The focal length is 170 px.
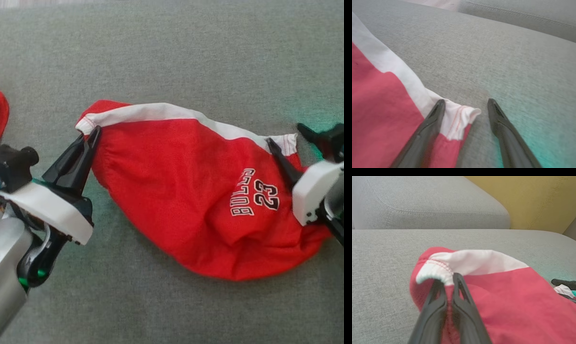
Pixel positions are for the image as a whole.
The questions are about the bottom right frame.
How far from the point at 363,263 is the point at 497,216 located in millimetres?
574

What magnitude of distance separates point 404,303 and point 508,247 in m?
0.26

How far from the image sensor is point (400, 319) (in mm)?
159

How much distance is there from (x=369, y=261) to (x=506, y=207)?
729mm

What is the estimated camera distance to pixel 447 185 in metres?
0.64

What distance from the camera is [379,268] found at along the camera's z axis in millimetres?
203

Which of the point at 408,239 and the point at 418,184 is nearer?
the point at 408,239

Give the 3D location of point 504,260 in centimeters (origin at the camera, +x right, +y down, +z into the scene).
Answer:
(3.9, 0.0, 16.5)

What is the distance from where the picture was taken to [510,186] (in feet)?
2.62

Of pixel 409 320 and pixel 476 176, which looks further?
pixel 476 176

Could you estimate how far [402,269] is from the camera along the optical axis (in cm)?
21.4

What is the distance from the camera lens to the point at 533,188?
28.03 inches

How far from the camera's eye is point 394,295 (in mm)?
178

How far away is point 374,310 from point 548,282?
0.28m

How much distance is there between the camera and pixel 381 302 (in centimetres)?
16.7

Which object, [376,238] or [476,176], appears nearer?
[376,238]

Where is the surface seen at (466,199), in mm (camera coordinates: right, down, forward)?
(7, -214, 614)

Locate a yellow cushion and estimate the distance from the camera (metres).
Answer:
[521,177], 0.751 metres
